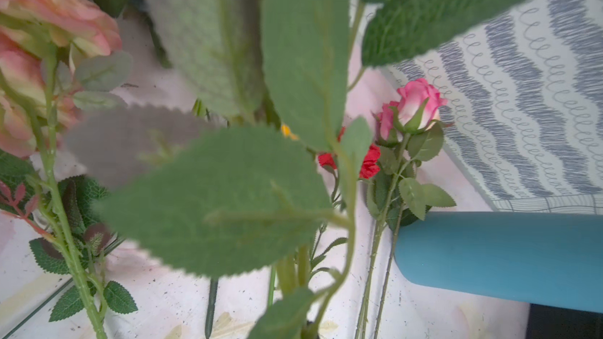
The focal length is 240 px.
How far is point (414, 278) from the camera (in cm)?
33.4
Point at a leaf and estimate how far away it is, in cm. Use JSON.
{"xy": [280, 323], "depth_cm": 7.0}
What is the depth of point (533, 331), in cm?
50.2
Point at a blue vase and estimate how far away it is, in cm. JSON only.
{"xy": [571, 261], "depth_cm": 19.9}
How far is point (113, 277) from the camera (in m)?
0.204
